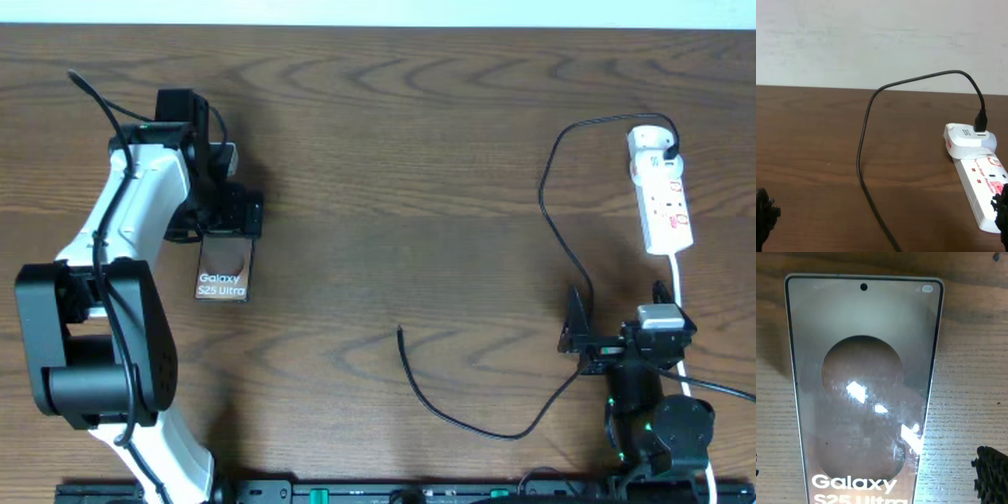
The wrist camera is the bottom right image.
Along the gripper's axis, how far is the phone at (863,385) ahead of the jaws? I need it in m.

approx. 0.043 m

